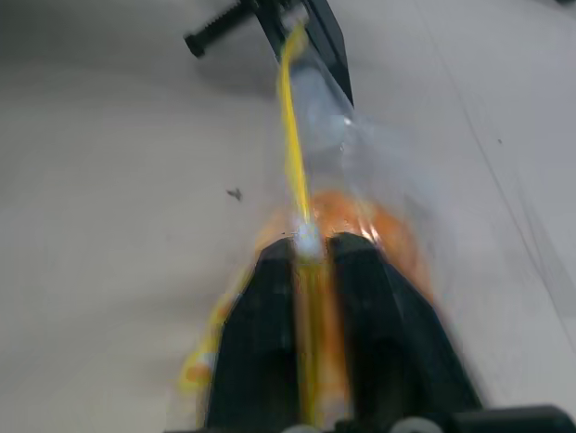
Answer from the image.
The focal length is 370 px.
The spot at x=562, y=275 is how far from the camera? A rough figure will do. 262 mm
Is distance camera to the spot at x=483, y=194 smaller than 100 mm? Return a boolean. false
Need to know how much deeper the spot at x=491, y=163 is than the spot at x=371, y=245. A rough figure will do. 206 mm
